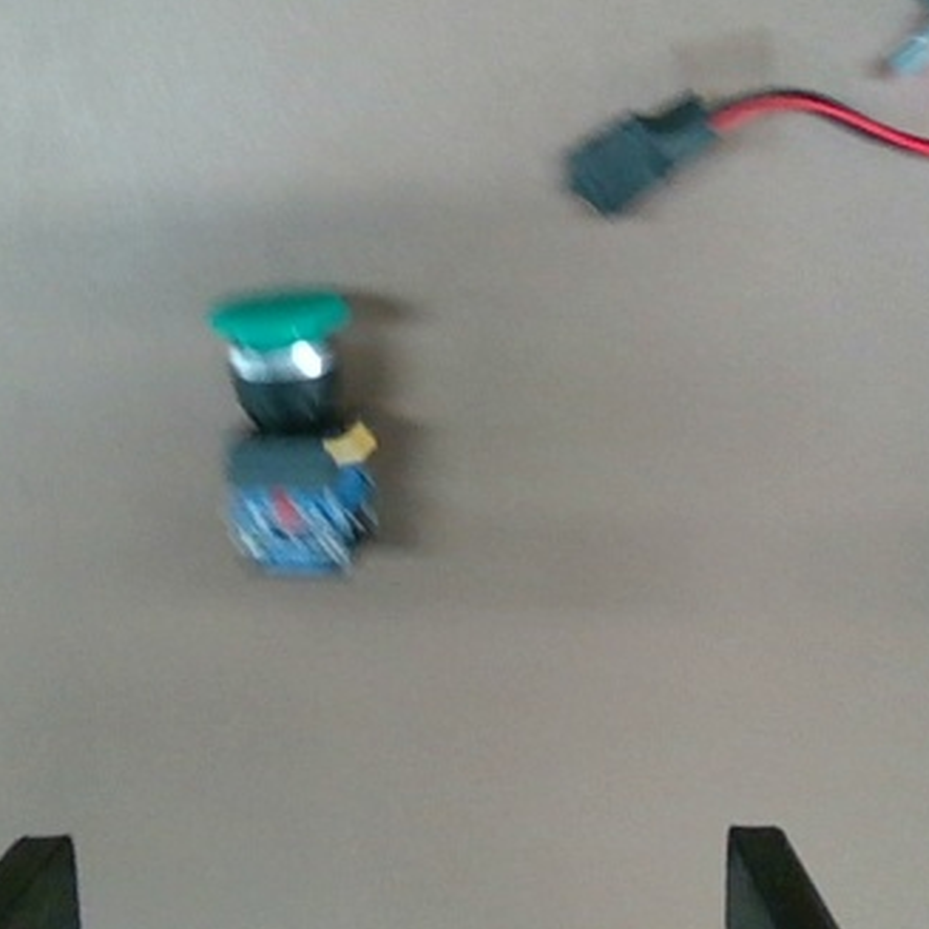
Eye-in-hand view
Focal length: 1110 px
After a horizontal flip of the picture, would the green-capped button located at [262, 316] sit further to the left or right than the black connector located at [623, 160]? right
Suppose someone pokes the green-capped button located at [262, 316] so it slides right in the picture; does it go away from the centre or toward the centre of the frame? toward the centre
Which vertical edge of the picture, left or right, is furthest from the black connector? left
